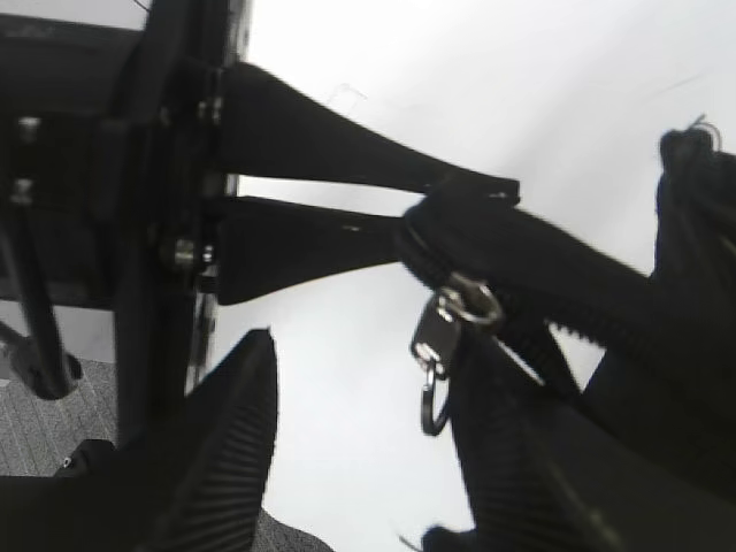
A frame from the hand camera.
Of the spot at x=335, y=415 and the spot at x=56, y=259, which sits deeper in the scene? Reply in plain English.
Between the spot at x=335, y=415 and the spot at x=56, y=259, the object deeper in the scene is the spot at x=335, y=415.
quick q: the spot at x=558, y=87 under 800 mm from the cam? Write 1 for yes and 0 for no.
1
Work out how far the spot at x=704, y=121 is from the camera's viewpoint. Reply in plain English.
The spot at x=704, y=121 sits 282 mm from the camera.
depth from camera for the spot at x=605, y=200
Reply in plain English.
The z-distance from the camera to the spot at x=605, y=200 is 298 mm.
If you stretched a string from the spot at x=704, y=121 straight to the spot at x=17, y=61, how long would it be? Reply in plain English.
The direct distance between the spot at x=704, y=121 and the spot at x=17, y=61 works out to 291 mm.
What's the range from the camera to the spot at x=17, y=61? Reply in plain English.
The spot at x=17, y=61 appears at a camera distance of 116 mm.
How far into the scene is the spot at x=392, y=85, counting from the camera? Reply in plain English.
From the viewpoint of this photo, the spot at x=392, y=85 is 388 mm away.
